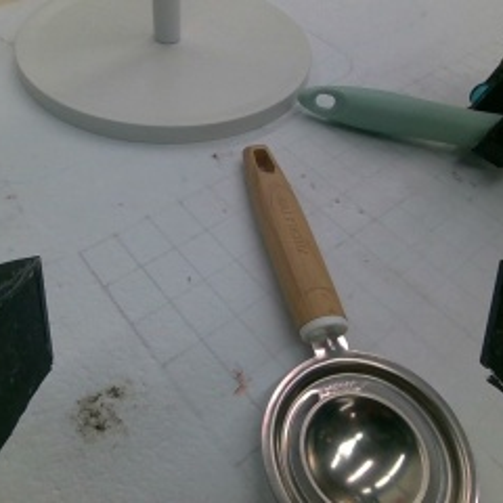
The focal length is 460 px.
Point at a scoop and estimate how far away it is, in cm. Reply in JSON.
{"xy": [363, 434], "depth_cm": 16.6}
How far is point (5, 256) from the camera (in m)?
0.214
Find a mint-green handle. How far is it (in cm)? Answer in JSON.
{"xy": [390, 114], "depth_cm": 27.5}
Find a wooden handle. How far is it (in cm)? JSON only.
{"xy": [296, 256], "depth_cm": 20.2}
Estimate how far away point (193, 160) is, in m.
0.266
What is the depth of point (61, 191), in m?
0.243
